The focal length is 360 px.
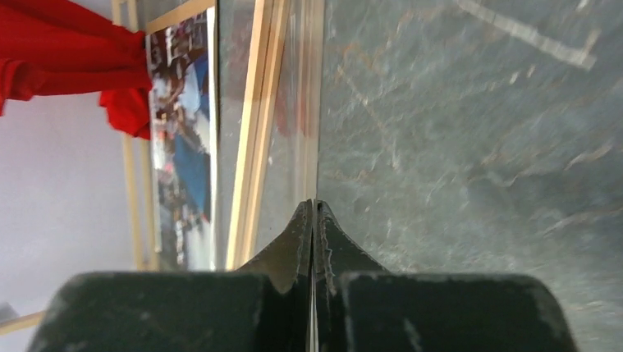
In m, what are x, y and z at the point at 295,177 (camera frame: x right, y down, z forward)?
(-0.013, 0.001, 0.294)

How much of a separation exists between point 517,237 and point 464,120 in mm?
59

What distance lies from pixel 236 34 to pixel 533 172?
29.9 cm

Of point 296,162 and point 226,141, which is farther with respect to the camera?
point 226,141

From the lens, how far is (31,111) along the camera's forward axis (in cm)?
66.0

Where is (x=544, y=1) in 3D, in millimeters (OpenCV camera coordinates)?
(94, -70, 138)

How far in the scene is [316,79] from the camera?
258 millimetres

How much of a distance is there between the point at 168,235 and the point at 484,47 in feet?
1.915

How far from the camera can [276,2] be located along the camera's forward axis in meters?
0.273

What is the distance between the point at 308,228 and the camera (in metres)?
0.109

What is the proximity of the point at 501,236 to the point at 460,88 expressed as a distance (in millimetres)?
73

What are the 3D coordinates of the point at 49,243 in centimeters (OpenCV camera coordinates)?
(-51.2, 13.2, 70.0)

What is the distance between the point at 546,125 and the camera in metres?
0.143

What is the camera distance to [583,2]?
5.05 inches

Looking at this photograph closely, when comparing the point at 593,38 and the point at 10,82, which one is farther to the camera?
the point at 10,82

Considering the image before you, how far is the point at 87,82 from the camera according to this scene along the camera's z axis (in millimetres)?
522

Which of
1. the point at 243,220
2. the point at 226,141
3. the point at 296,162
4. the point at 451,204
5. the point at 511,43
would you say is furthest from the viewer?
the point at 226,141

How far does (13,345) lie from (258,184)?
2.304 ft

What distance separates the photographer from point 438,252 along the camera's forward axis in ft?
0.625

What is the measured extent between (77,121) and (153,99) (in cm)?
21.6

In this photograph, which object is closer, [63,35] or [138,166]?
[63,35]

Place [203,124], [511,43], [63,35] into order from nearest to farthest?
[511,43] → [203,124] → [63,35]

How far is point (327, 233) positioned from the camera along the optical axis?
10.5cm
